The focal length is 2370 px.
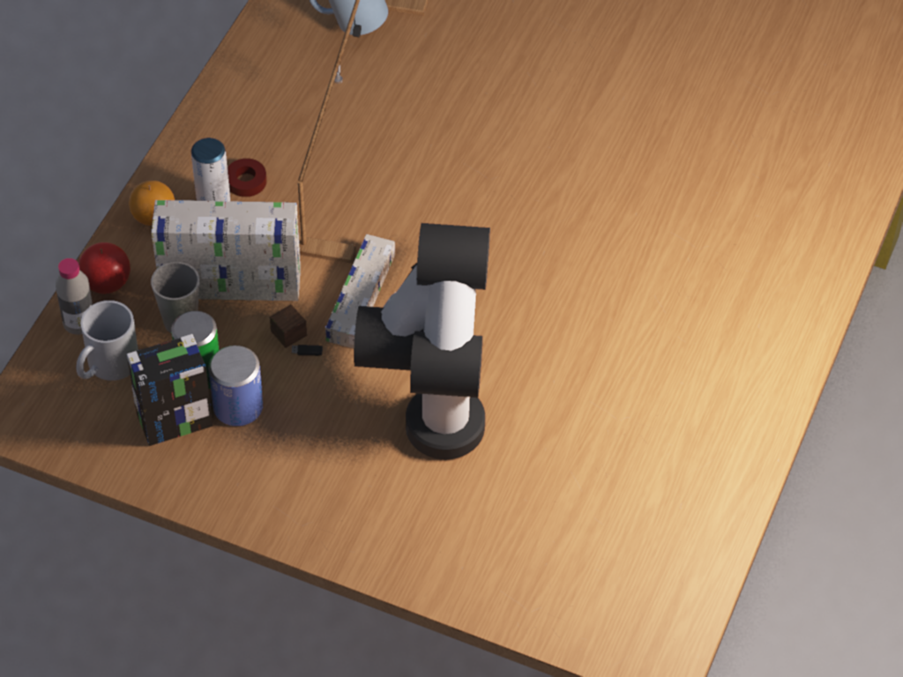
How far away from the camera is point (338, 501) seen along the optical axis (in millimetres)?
3449

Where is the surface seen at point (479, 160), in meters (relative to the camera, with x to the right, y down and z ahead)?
(0.045, -0.288, 3.838)

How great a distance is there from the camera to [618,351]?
3616 millimetres

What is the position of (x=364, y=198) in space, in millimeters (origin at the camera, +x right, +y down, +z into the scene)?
(-139, -224, 3788)

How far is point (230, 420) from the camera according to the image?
11.510 ft

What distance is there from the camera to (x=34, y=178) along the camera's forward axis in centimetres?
499.4

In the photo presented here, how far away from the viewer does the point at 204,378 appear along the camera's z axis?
3.421 m

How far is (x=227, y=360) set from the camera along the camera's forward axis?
3460mm

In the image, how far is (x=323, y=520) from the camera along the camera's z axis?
135.02 inches

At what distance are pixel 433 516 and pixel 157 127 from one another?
189.3cm

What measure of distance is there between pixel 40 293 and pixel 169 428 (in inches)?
55.60

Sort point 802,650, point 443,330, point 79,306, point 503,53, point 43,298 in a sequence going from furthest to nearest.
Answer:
point 43,298
point 802,650
point 503,53
point 79,306
point 443,330

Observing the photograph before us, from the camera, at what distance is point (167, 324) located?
3.605 meters

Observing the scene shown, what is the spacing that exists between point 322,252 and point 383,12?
18.92 inches

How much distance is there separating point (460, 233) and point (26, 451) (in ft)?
2.398

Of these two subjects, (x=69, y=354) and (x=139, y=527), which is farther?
(x=139, y=527)

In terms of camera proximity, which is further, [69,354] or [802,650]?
[802,650]
